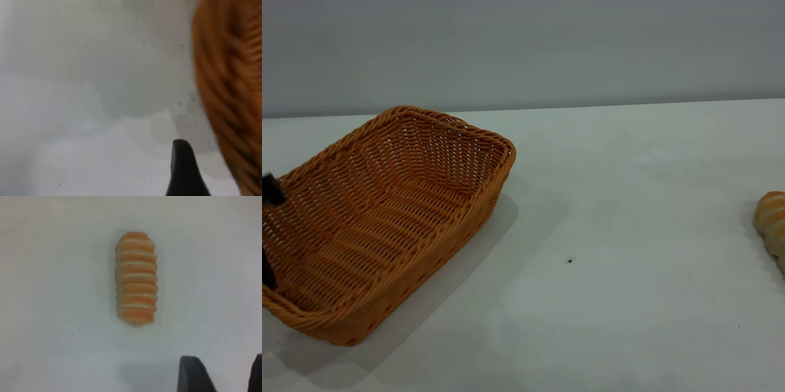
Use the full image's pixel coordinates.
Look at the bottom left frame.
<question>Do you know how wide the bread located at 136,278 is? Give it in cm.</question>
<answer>6.3 centimeters</answer>
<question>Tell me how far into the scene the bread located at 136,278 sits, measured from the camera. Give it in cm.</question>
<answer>40.7 centimeters</answer>
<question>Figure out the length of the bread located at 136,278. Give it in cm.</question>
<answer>14.8 centimeters</answer>
